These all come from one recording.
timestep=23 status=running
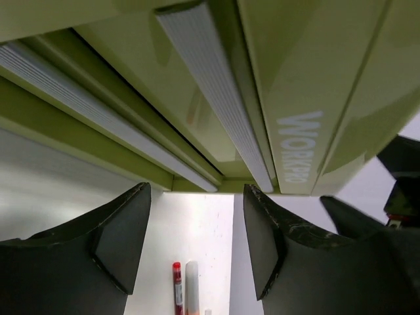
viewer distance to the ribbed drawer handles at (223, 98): 9.7cm
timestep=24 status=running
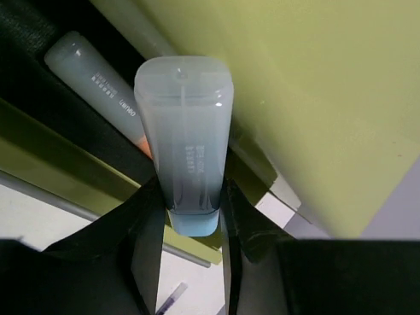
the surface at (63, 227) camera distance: 33.6cm
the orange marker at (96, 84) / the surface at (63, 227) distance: 21.2cm
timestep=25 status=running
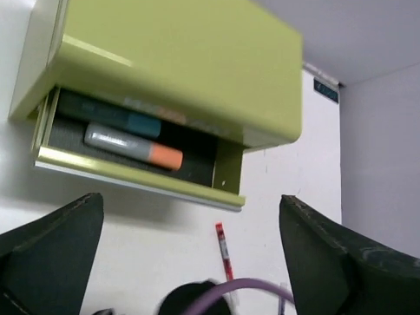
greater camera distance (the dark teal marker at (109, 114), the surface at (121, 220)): the surface at (121, 220)
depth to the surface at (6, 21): 40.7cm
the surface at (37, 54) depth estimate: 31.4cm
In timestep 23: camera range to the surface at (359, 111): 9.8cm
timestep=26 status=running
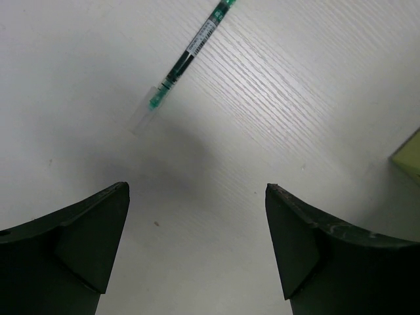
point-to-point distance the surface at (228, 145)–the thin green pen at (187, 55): 8.5cm
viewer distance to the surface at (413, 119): 23.5cm
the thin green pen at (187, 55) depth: 21.1cm
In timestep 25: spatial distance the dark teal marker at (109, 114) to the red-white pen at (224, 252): 31.3cm
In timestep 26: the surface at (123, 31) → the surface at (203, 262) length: 23.1cm
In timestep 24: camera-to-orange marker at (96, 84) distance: 17.7cm
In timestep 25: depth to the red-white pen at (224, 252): 56.4cm
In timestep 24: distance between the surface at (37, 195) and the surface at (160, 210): 5.7cm
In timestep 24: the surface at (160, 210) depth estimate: 12.4cm
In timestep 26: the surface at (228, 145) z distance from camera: 23.8cm
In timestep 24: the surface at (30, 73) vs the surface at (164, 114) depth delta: 7.8cm
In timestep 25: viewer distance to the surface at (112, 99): 31.5cm
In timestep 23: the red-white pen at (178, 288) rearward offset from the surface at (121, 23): 27.8cm
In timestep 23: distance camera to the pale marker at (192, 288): 40.4cm
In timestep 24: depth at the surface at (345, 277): 3.2cm
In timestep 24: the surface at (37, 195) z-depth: 13.9cm
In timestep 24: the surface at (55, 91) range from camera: 17.9cm
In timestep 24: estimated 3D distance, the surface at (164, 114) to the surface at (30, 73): 11.5cm
